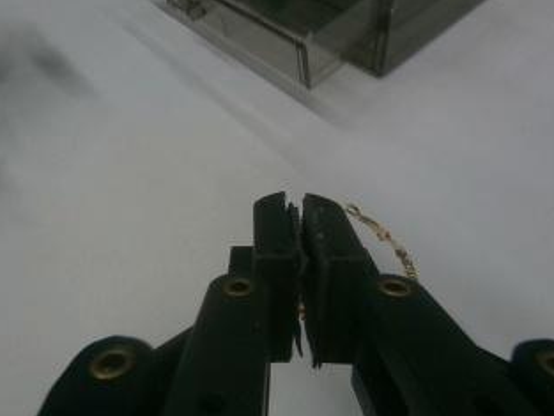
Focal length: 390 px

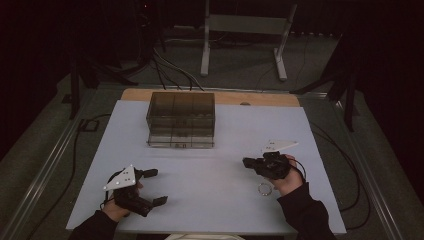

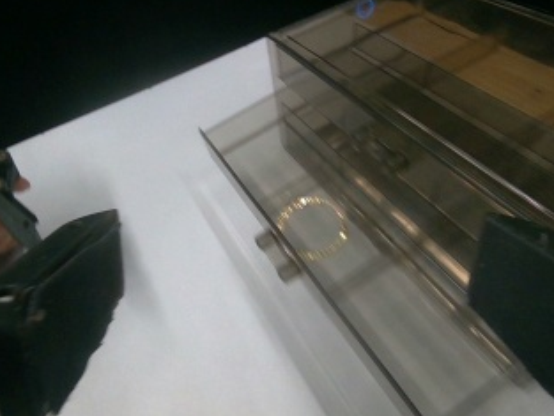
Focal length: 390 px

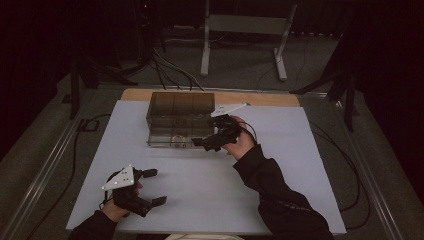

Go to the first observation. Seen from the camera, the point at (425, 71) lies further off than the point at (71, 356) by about 8.5 cm.
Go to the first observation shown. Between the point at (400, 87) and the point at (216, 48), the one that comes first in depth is the point at (400, 87).
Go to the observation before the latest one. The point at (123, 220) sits 31.3 cm from the camera.
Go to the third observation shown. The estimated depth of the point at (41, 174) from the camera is 36.4 cm.
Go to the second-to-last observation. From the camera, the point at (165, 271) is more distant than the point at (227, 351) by 4.1 cm.
